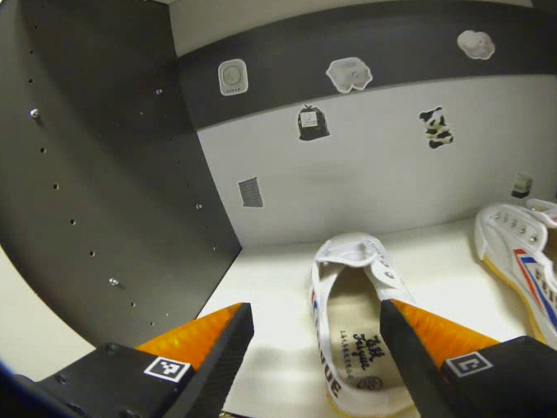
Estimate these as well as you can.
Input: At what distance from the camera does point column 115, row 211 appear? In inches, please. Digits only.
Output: 7.6
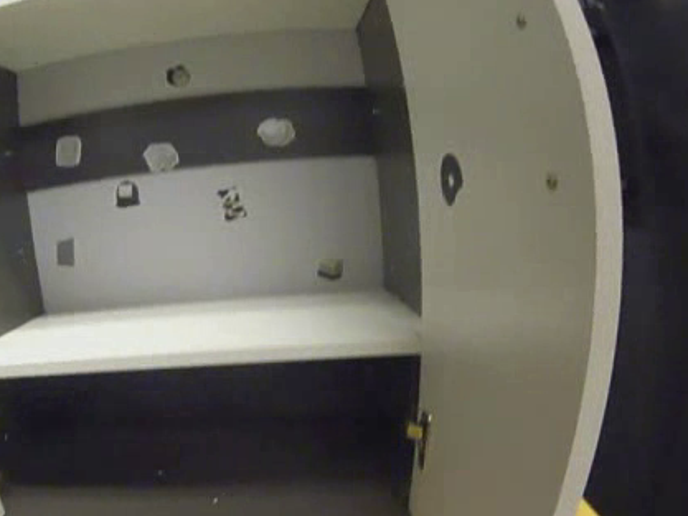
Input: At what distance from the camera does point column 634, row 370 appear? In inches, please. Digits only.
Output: 41.0
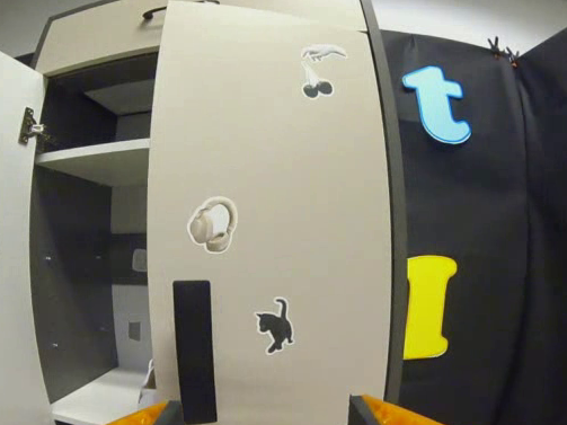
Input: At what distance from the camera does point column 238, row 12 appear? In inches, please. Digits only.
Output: 15.1
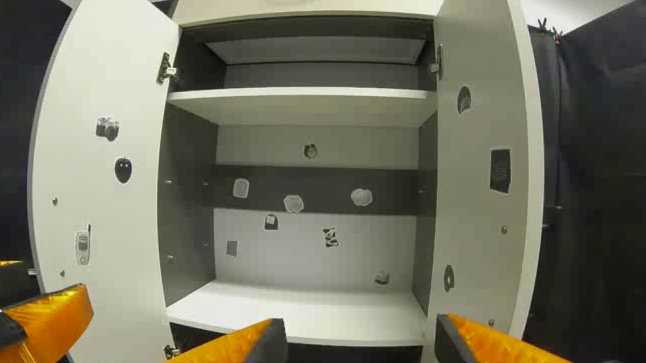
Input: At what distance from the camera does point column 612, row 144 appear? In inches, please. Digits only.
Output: 27.2
